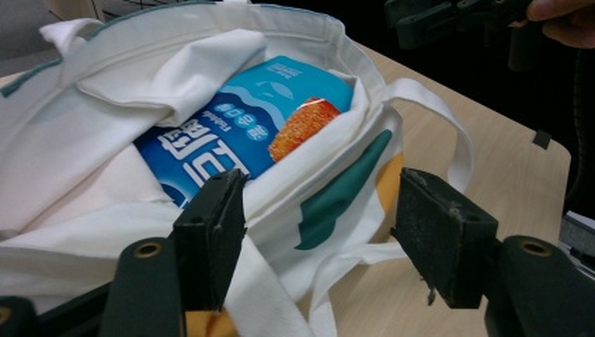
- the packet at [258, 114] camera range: 9.9 inches.
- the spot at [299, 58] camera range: 13.0 inches.
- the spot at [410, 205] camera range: 3.6 inches.
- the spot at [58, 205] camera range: 7.3 inches.
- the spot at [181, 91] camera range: 9.9 inches.
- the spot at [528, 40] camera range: 10.1 inches.
